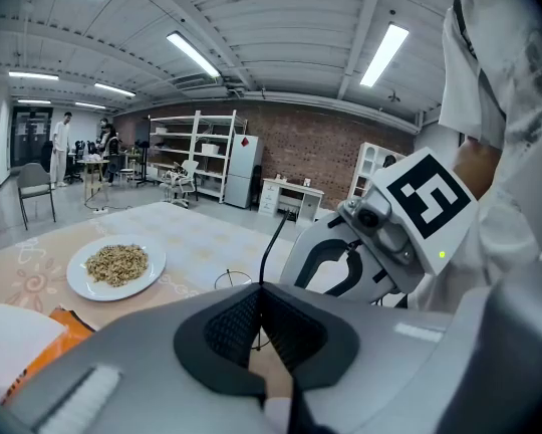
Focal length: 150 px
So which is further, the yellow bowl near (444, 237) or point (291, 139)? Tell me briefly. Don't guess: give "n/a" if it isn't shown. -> n/a
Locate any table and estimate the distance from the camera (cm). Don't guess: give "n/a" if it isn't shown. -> (195, 227), 34 cm
